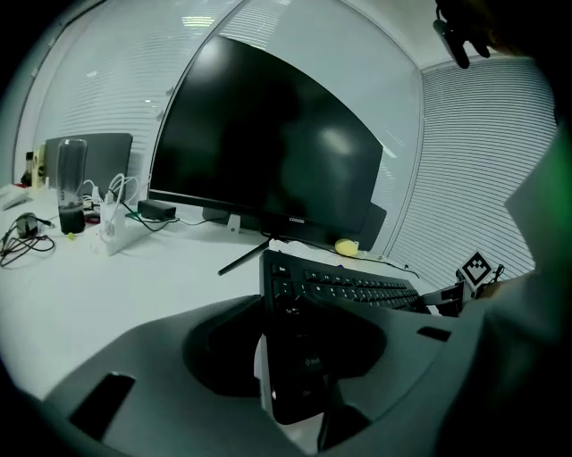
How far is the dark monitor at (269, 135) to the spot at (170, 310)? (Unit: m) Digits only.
0.325
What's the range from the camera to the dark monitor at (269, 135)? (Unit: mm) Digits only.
233
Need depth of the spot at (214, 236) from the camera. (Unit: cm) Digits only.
34.0
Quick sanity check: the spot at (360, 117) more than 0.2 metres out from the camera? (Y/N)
Y
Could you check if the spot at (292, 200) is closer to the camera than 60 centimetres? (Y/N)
Y
